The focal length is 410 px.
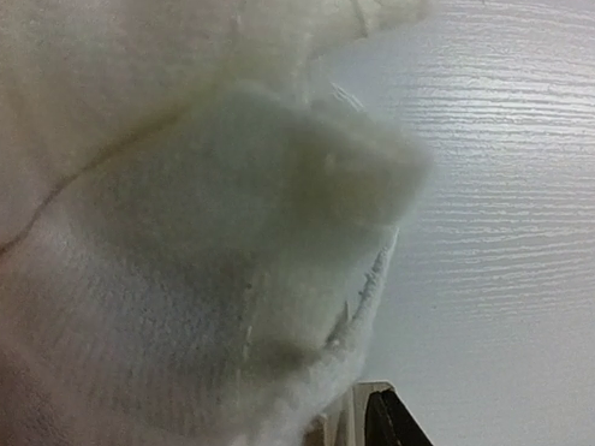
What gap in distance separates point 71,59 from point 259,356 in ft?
0.588

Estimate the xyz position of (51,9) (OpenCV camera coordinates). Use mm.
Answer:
(-135, -113, 173)

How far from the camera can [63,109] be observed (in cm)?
18.3

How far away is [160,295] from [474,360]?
15.8 cm

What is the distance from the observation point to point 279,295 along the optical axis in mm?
195

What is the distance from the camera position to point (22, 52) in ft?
0.578

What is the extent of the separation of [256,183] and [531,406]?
0.187 meters

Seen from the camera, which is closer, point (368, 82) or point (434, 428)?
point (368, 82)

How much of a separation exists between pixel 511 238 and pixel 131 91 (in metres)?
0.193

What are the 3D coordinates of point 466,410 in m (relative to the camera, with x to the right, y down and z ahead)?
(0.087, 0.099, 0.187)

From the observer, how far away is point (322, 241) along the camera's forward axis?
0.188 meters

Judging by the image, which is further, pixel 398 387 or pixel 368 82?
pixel 398 387

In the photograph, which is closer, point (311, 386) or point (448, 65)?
point (448, 65)

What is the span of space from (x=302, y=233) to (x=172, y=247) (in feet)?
0.209

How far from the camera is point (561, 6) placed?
145mm

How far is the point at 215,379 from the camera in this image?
0.631 feet

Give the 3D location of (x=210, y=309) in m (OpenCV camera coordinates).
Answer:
(-0.043, 0.043, 0.196)

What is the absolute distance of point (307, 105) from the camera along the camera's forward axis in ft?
0.588

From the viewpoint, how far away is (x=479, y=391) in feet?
0.603

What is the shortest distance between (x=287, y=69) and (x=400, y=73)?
2.00 inches

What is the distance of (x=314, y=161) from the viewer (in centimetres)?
18.4
